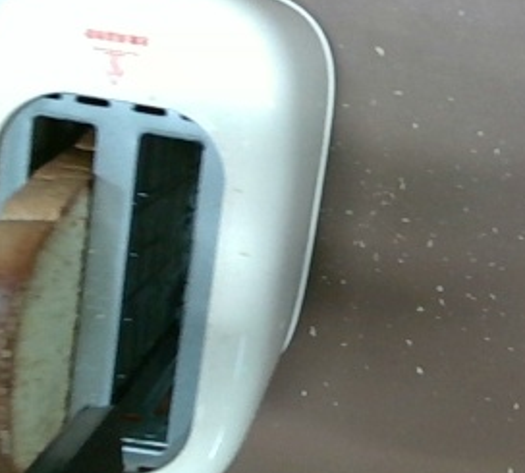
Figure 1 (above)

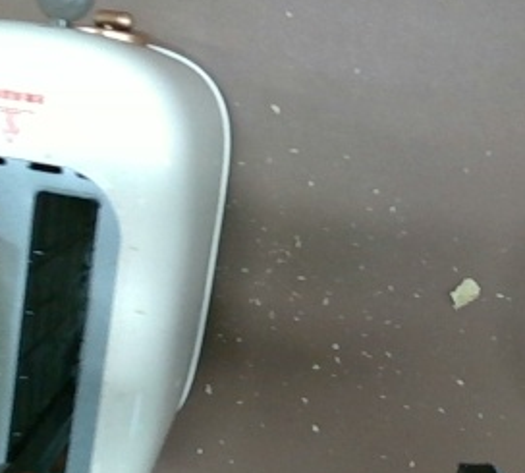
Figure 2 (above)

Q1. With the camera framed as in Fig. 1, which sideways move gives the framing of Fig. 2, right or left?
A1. right

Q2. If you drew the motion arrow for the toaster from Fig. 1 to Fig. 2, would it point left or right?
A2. left

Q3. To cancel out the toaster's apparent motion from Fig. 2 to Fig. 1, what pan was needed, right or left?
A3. right

